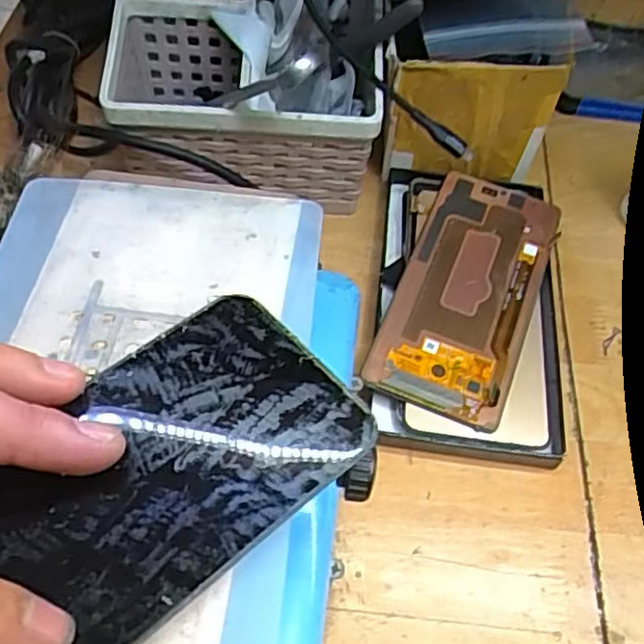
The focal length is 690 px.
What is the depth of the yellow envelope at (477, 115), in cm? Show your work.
Edges: (387, 117), (550, 121)
True size ≈ 9.4 cm
Size in the image = √((550 - 387)² + (121 - 117)²) = 163 px
Distance from the camera = focal length × true size / size in the image = 690 × 9.4 / 163 = 39.8 cm
